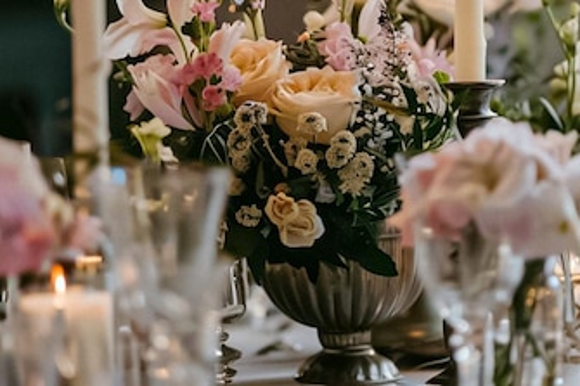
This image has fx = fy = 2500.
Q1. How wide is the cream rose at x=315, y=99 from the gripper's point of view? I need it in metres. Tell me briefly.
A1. The real-world width of the cream rose at x=315, y=99 is close to 0.06m.

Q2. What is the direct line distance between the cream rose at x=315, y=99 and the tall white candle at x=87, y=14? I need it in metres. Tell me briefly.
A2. Going straight from the cream rose at x=315, y=99 to the tall white candle at x=87, y=14 covers 0.24m.

